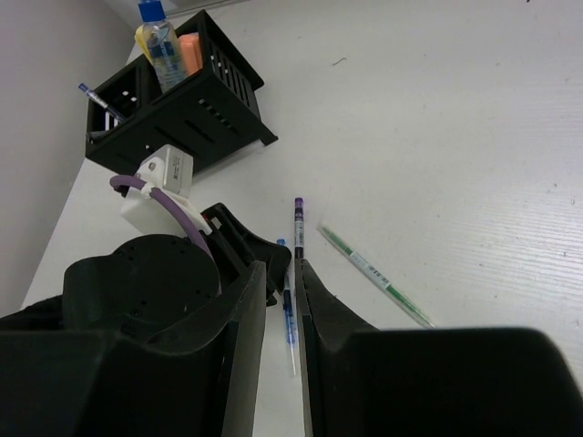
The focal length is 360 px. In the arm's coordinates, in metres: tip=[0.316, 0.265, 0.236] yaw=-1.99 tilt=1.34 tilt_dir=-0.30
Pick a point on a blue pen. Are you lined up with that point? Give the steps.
Blue pen: pixel (289, 314)
Where the gripper would land, going straight down: (398, 330)
Error right in the picture ~ -0.106 m
Error up in the picture ~ 0.023 m
Picture right, in the arm's axes = (cos(yaw), sin(yaw)) = (cos(-1.99), sin(-1.99)) = (-0.407, -0.913)
Picture up, in the arm's axes = (-sin(yaw), cos(yaw)) = (0.913, -0.407)
Move = error right * picture right + error up * picture up = -0.106 * (-0.407, -0.913) + 0.023 * (0.913, -0.407) = (0.064, 0.087) m
New position = tip + move = (0.316, 0.265) + (0.064, 0.087) = (0.380, 0.352) m
Length of the move = sqrt(0.064**2 + 0.087**2) = 0.108 m
Lined up (within 0.02 m)? 0.108 >= 0.02, so no
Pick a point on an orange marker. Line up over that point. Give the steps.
Orange marker: pixel (190, 49)
Where the gripper would land, going straight down: (398, 330)
Error right in the picture ~ -0.144 m
Error up in the picture ~ 0.275 m
Picture right, in the arm's axes = (cos(yaw), sin(yaw)) = (cos(-1.99), sin(-1.99)) = (-0.407, -0.913)
Picture up, in the arm's axes = (-sin(yaw), cos(yaw)) = (0.913, -0.407)
Move = error right * picture right + error up * picture up = -0.144 * (-0.407, -0.913) + 0.275 * (0.913, -0.407) = (0.310, 0.020) m
New position = tip + move = (0.316, 0.265) + (0.310, 0.020) = (0.626, 0.285) m
Length of the move = sqrt(0.310**2 + 0.020**2) = 0.311 m
Lined up before moving (within 0.02 m)? 0.311 >= 0.02, so no
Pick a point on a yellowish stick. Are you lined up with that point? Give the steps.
Yellowish stick: pixel (143, 36)
Where the gripper would land, going straight down: (398, 330)
Error right in the picture ~ -0.180 m
Error up in the picture ~ 0.282 m
Picture right, in the arm's axes = (cos(yaw), sin(yaw)) = (cos(-1.99), sin(-1.99)) = (-0.407, -0.913)
Picture up, in the arm's axes = (-sin(yaw), cos(yaw)) = (0.913, -0.407)
Move = error right * picture right + error up * picture up = -0.180 * (-0.407, -0.913) + 0.282 * (0.913, -0.407) = (0.331, 0.050) m
New position = tip + move = (0.316, 0.265) + (0.331, 0.050) = (0.647, 0.315) m
Length of the move = sqrt(0.331**2 + 0.050**2) = 0.335 m
Lined up (within 0.02 m)? 0.335 >= 0.02, so no
